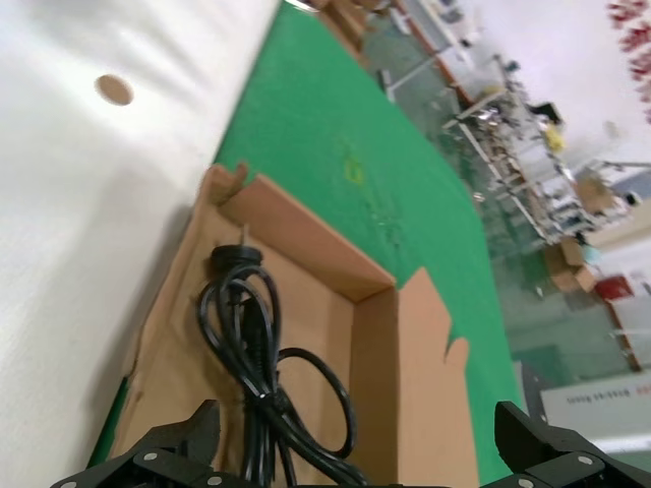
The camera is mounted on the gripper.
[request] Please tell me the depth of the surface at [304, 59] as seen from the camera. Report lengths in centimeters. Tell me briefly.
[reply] The distance from the camera to the surface at [304, 59] is 55.8 centimeters.
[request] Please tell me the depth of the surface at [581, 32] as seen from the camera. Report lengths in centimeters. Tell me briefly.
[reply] The distance from the camera to the surface at [581, 32] is 406.6 centimeters.
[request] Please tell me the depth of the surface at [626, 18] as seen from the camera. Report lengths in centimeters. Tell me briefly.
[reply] The distance from the camera to the surface at [626, 18] is 394.0 centimeters.
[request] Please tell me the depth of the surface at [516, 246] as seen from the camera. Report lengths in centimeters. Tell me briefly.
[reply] The distance from the camera to the surface at [516, 246] is 424.9 centimeters.
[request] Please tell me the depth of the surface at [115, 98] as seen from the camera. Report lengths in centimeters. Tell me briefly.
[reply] The distance from the camera to the surface at [115, 98] is 30.2 centimeters.
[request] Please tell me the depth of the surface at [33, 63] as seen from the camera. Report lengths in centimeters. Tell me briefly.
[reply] The distance from the camera to the surface at [33, 63] is 26.5 centimeters.
